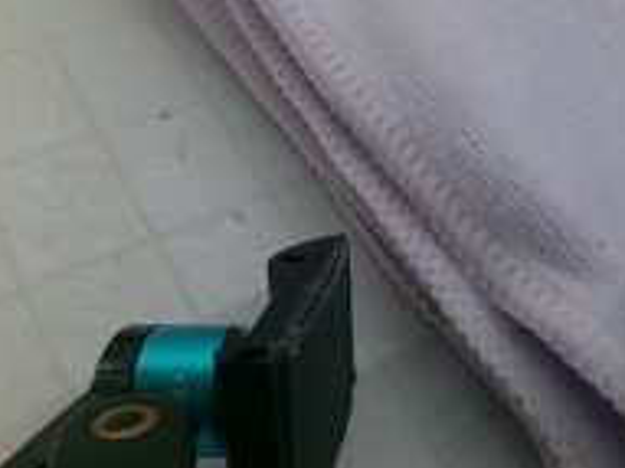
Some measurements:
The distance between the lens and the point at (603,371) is 80 millimetres.
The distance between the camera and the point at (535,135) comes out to 125 millimetres.
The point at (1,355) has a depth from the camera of 109 millimetres.
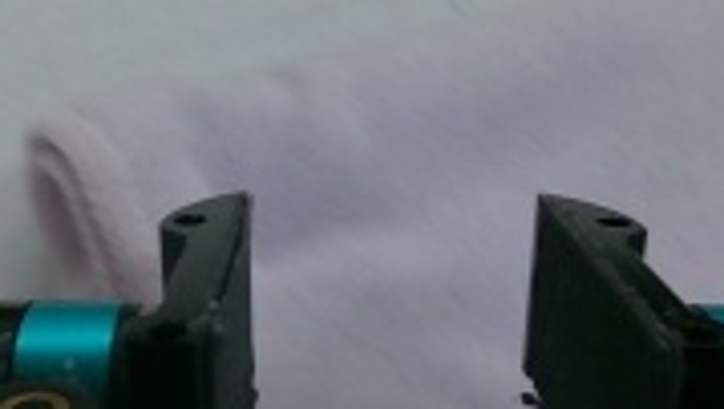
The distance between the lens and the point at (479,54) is 196 millimetres.
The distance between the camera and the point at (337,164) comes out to 167 millimetres.
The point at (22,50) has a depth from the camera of 167 millimetres.
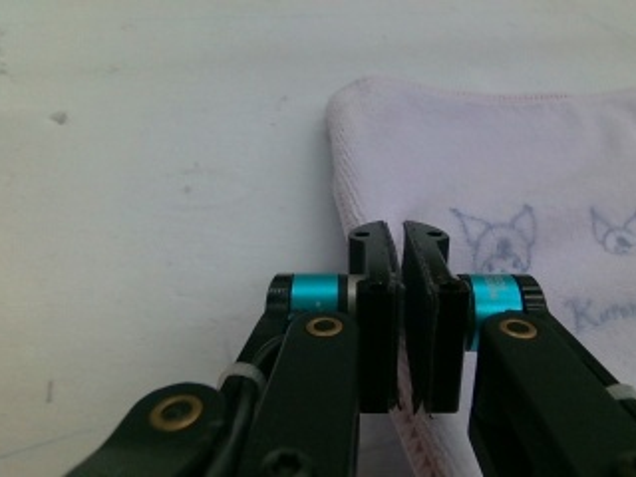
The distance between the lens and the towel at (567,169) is 180 millimetres.
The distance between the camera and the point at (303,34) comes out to 218 millimetres.
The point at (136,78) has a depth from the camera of 183 millimetres.
